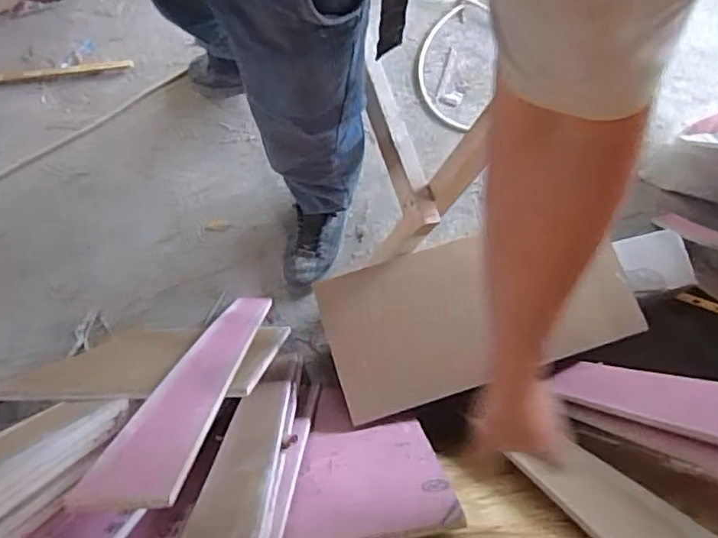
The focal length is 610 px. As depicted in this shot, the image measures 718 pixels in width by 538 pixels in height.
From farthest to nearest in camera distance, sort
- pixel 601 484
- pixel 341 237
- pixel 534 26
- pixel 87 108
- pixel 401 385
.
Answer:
pixel 87 108, pixel 341 237, pixel 401 385, pixel 601 484, pixel 534 26

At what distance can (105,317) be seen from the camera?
48.17 inches

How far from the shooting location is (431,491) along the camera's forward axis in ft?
2.170

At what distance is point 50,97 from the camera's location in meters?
1.347

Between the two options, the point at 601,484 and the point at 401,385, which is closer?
the point at 601,484

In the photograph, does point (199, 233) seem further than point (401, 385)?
Yes

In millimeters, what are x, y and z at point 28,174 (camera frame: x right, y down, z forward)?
(-705, -202, 1308)

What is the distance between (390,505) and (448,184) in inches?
16.71

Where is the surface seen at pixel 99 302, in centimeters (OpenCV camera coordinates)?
(-52.4, 6.7, 123.6)

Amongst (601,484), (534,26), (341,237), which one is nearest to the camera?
(534,26)

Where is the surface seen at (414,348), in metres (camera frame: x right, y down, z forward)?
(0.088, 0.125, 0.965)

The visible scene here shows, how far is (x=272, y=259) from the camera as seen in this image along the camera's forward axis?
1.237 metres

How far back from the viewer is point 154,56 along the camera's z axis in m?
1.361

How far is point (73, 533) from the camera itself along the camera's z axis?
577mm

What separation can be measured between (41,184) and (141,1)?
474 mm

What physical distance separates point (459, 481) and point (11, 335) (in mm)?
941

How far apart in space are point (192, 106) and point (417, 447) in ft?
2.932

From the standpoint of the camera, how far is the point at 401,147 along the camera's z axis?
34.89 inches

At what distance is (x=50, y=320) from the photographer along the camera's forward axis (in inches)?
47.96

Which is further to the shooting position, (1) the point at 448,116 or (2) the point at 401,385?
(1) the point at 448,116

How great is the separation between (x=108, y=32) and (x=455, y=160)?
3.226 feet

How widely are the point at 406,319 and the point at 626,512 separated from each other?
0.481 m

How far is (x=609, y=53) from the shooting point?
247 mm
